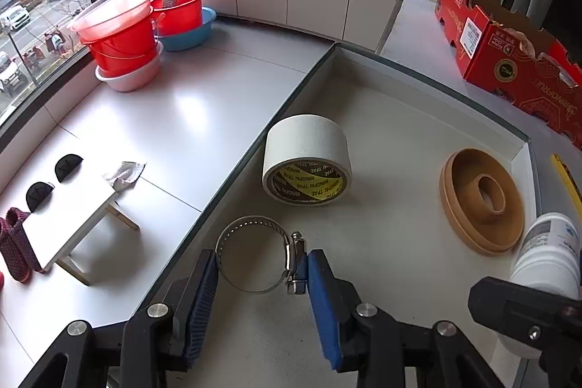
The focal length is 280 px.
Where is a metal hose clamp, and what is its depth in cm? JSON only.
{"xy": [294, 243], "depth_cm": 12.8}
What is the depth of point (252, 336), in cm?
12.8
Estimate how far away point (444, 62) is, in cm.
27.0
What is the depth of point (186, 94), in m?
1.04
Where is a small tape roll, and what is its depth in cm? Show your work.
Position in the image: (319, 143)
Opposite edges: (264, 159), (348, 159)
Apparent span = 348 - 264 = 84 px
Physical span ≈ 4.3 cm
Distance = focal length * physical span / apparent span = 280 * 4.3 / 84 = 14.3 cm
